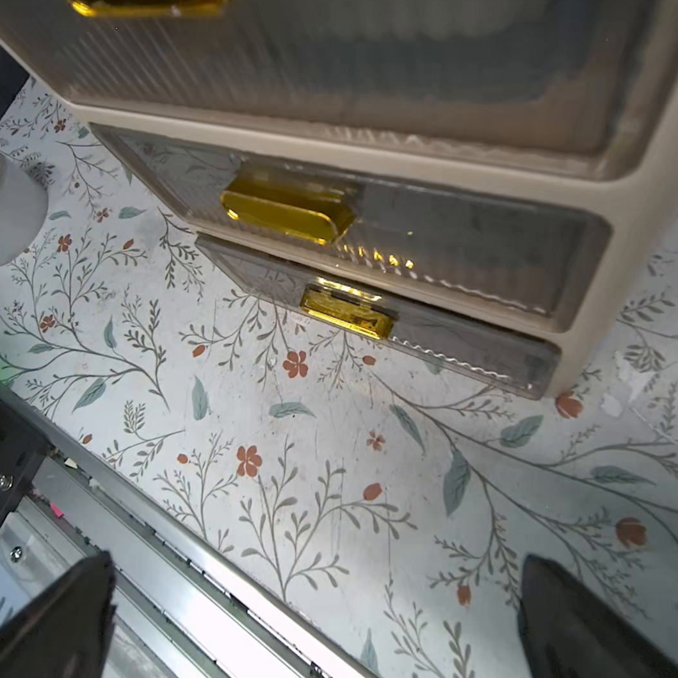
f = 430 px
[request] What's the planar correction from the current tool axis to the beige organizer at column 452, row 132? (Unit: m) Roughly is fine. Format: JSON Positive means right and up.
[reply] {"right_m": 0.03, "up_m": 0.08}
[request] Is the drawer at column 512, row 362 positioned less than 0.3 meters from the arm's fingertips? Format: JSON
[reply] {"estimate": true}
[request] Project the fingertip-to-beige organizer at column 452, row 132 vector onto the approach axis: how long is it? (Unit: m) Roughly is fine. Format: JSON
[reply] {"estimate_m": 0.06}
